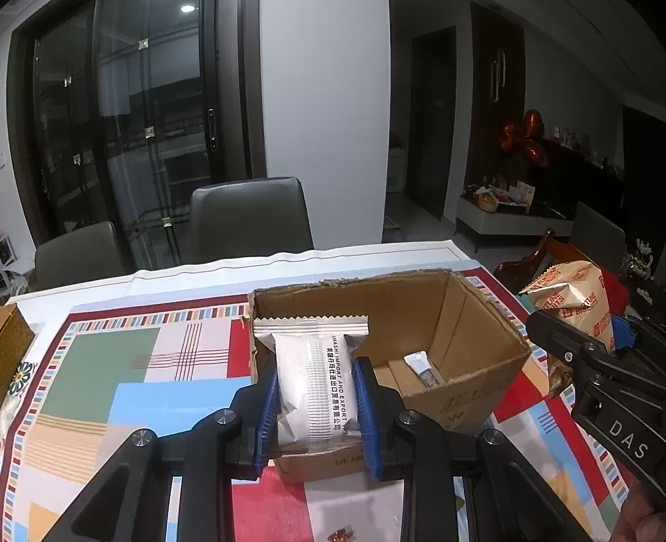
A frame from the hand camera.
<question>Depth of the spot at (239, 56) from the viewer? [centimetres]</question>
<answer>96.0</answer>
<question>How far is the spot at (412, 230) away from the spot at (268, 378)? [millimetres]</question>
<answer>2638</answer>
